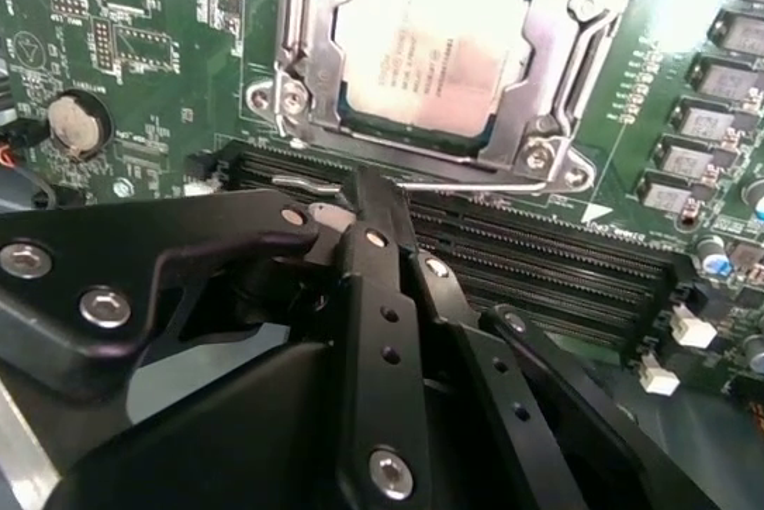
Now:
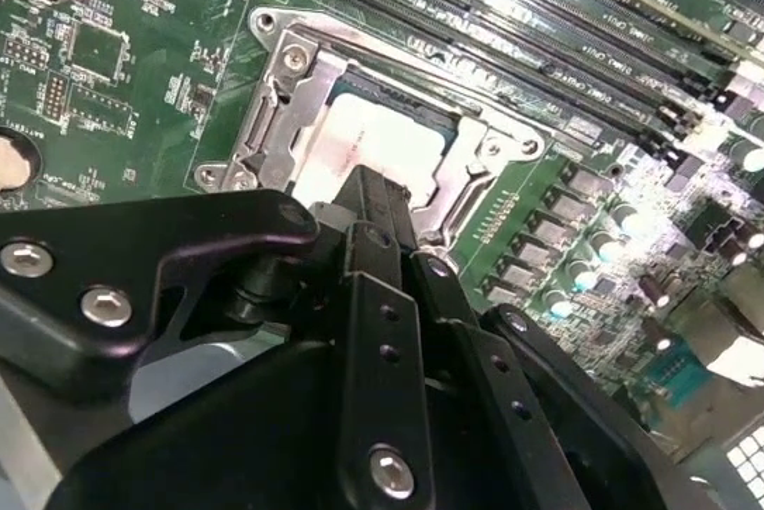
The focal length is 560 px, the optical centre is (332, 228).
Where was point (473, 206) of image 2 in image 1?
[593, 67]
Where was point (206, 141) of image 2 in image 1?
[249, 57]
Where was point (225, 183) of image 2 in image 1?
[277, 103]
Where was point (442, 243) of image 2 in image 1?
[560, 131]
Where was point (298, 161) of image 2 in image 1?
[345, 52]
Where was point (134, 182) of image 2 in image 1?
[194, 123]
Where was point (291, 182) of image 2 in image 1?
[343, 82]
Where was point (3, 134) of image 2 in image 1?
[69, 94]
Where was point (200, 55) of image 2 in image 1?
out of view
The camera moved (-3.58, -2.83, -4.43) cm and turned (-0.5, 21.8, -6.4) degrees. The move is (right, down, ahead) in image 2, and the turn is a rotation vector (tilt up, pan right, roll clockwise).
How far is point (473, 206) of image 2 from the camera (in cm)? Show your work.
Match in image 1: (593, 67)
Lens distortion: small
Corrected for the turn = (593, 67) rotated by (0.5, -21.8, 6.4) degrees = (378, 94)
Parallax in y = 94 - 206 = -112 px
Pixels from centre = 94 - 228 = -134 px
Depth = (focal length * move down - pixels from centre * move ahead) / parallax = (560 * (-2.83) - (-134) * (-4.43)) / (-112) = (-1584.8 - 593.62) / (-112) = -2178.42 / (-112) = 19.5 cm
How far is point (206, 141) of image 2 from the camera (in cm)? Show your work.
Match in image 1: (249, 57)
Lens distortion: small
Corrected for the turn = (249, 57) rotated by (0.5, -21.8, 6.4) degrees = (30, 5)
Parallax in x = 30 - 206 = -176 px
Pixels from centre = 30 - 332 = -302 px
Depth = (focal length * move right - pixels from centre * move ahead) / parallax = (560 * (-3.58) - (-302) * (-4.43)) / (-176) = (-2004.8 - 1337.86) / (-176) = -3342.66 / (-176) = 19.0 cm
